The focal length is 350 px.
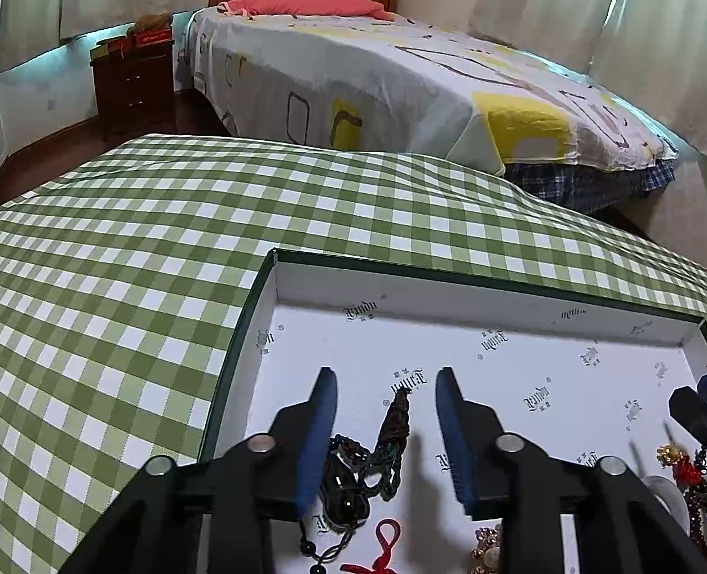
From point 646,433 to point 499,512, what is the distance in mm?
176

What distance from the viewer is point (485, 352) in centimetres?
17.8

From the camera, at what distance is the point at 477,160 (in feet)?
1.190

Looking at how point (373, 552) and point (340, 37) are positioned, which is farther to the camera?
point (340, 37)

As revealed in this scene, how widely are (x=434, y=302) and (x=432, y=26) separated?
2.340 m

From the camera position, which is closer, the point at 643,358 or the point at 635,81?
the point at 643,358

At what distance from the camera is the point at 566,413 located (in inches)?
6.06

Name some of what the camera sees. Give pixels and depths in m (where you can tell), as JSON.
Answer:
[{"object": "red knot charm", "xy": [383, 564], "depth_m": 0.101}, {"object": "pearl brooch", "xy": [480, 570], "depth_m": 0.097}, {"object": "white-lined box", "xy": [499, 289], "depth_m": 0.174}, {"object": "dark cord necklace", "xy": [380, 452]}, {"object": "checked counter", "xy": [105, 266], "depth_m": 0.193}]

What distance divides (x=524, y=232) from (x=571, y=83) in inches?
49.32

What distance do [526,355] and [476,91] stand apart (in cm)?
33.5

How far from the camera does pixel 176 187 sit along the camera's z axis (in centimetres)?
25.7

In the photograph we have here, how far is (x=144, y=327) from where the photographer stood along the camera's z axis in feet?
0.548

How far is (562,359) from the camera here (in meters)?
0.179

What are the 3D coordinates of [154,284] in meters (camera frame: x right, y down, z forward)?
(-0.123, -0.002, 0.188)

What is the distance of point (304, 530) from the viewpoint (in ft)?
0.362

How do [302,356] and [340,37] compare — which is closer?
[302,356]

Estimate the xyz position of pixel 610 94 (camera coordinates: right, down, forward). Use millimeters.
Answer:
(1127, -884, 1060)

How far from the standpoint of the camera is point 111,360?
5.90 inches
